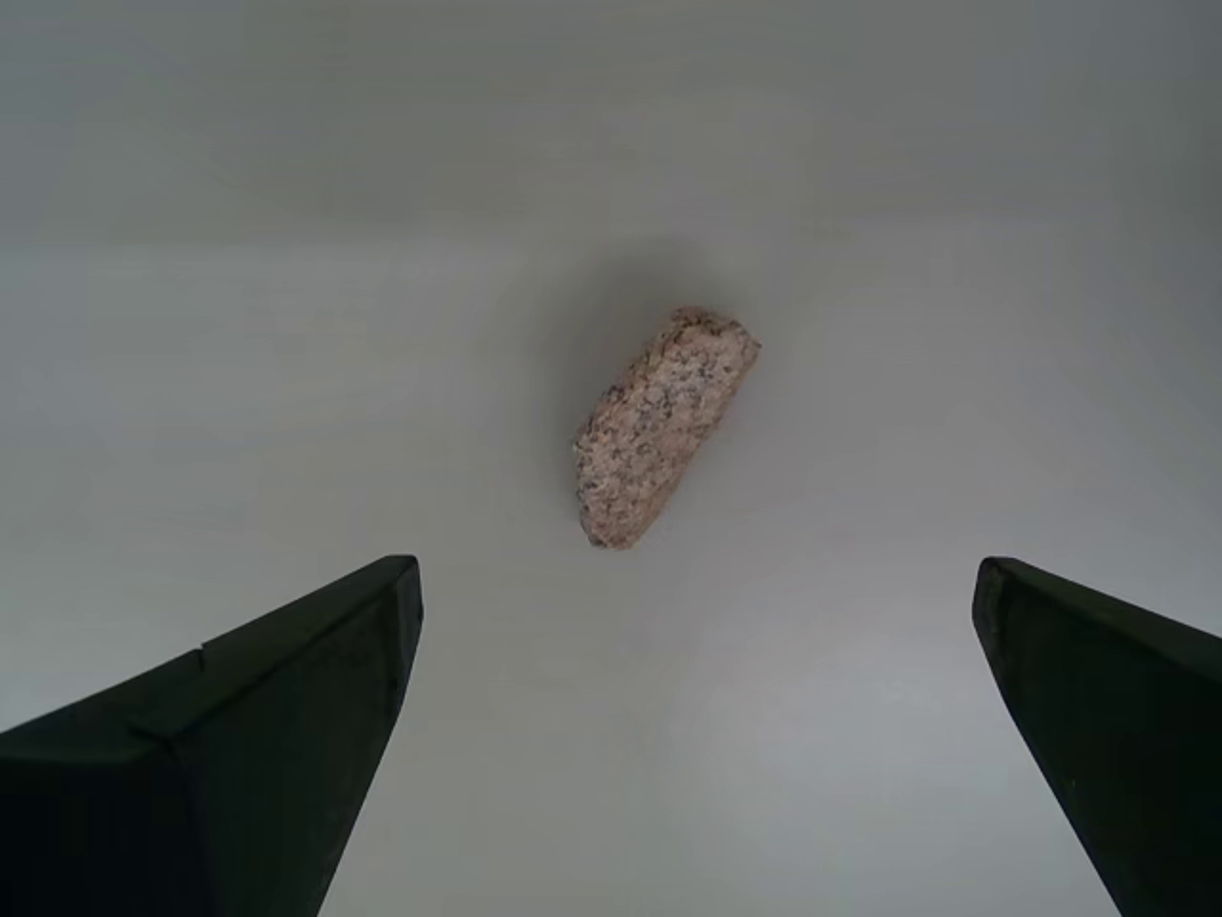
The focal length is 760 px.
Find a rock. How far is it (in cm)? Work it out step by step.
Pixel: (652, 421)
Edges: (584, 526), (719, 318)
Size in the image = √((719 − 584)² + (526 − 318)²) = 248 px
Physical size ≈ 6.0 cm
Distance from the camera = focal length × physical size ÷ size in the image = 760 × 6.0 ÷ 248 = 18.4 cm
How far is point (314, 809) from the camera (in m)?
0.078
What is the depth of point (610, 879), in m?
0.235
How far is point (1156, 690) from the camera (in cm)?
7.4
